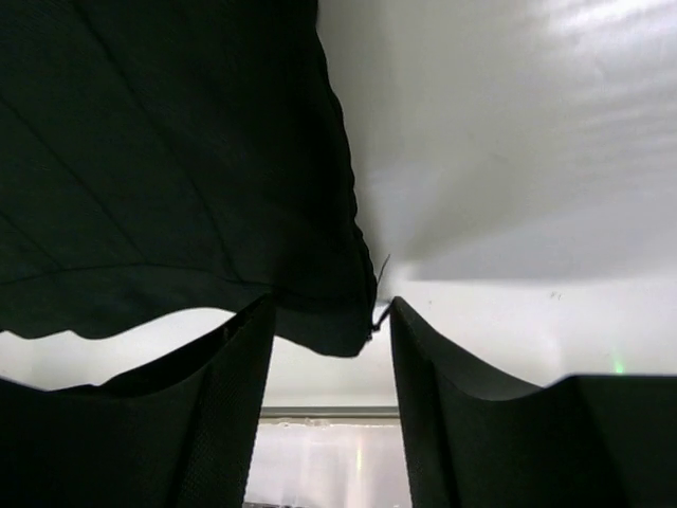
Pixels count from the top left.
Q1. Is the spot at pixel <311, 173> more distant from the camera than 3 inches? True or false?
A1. True

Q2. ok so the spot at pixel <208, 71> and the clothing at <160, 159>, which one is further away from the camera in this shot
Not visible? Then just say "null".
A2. clothing at <160, 159>

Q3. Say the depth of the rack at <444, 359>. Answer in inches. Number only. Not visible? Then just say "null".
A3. null

